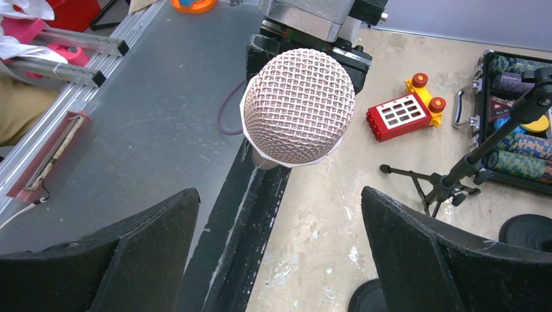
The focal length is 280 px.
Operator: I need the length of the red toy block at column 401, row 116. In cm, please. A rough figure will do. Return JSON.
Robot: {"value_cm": 11}
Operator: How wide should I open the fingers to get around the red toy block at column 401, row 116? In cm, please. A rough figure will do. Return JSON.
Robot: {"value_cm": 7}
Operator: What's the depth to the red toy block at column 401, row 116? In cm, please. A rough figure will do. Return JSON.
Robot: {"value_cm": 52}
